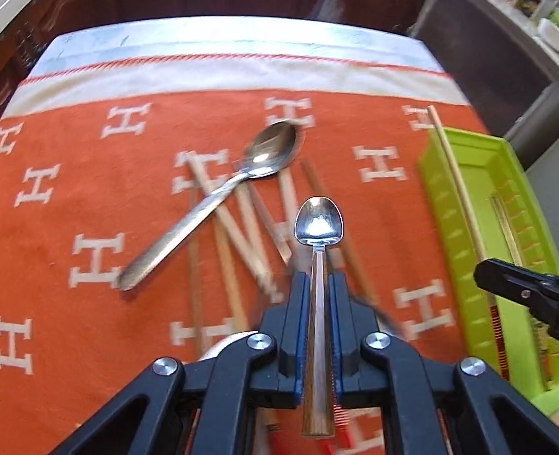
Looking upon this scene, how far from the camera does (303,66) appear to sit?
353 mm

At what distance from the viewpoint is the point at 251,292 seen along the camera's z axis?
223 millimetres

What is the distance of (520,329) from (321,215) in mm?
241

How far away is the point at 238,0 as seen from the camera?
29.95 inches

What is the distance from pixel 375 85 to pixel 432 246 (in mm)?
228

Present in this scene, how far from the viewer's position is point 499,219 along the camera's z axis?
284 mm

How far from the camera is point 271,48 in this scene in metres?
0.368

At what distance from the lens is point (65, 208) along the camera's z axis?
8.96 inches

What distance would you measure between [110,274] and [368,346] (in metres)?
0.204

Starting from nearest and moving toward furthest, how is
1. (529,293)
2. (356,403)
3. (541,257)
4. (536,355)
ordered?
(356,403) < (529,293) < (536,355) < (541,257)

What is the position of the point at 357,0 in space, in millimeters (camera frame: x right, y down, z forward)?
(241, -763, 816)

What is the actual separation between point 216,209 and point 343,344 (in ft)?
0.601

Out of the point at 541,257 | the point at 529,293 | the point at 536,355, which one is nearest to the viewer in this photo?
the point at 529,293

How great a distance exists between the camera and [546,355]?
206 millimetres

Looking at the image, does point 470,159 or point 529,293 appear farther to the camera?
point 470,159

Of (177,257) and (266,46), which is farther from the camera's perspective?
(266,46)

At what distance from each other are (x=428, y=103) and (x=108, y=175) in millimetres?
394

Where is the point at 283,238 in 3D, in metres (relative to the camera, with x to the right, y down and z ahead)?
(0.003, 0.009, 0.244)

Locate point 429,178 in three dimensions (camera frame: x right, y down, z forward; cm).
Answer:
(15.1, -4.8, 28.4)

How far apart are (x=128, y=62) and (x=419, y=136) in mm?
375

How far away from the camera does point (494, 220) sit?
283 mm

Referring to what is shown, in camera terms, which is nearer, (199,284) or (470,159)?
(199,284)

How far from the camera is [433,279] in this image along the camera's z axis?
9.61 inches
